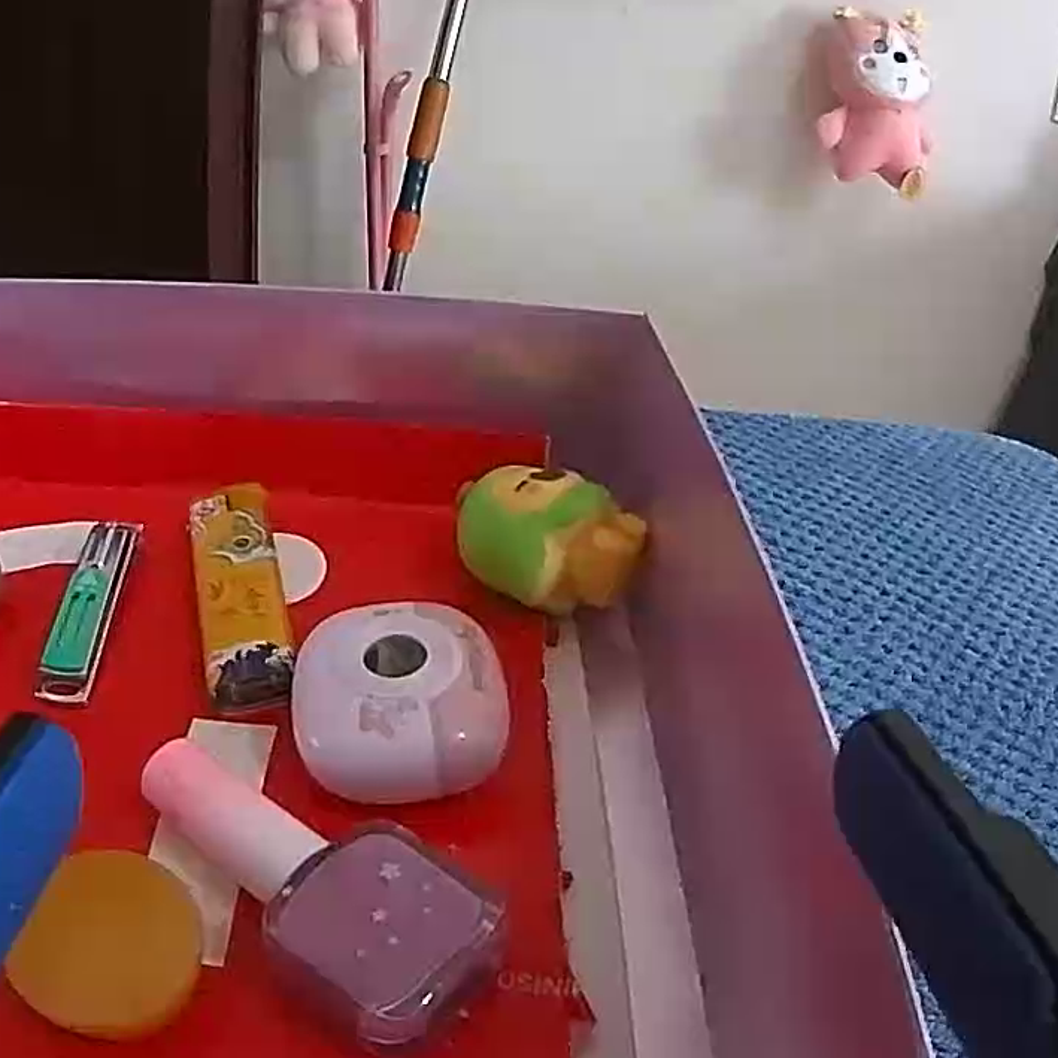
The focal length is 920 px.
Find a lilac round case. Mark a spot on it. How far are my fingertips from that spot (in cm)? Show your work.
Where the fingertips would meet: at (462, 710), depth ≈ 12.9 cm
Lilac round case: at (397, 685), depth ≈ 18.5 cm
Forward = object depth - fingertip depth = 18.5 - 12.9 = 5.6 cm
Right of the fingertips ≈ -1.3 cm
Down from the fingertips ≈ 1.0 cm
Total distance = √(forward² + right² + down²) = √(5.6² + (-1.3)² + 1.0²) = 5.8 cm
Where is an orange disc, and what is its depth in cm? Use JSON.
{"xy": [108, 954], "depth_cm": 13.5}
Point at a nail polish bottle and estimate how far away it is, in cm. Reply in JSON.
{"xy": [373, 927], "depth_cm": 14.2}
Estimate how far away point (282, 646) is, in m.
0.216
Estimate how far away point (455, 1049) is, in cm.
13.9
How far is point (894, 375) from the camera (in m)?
1.299
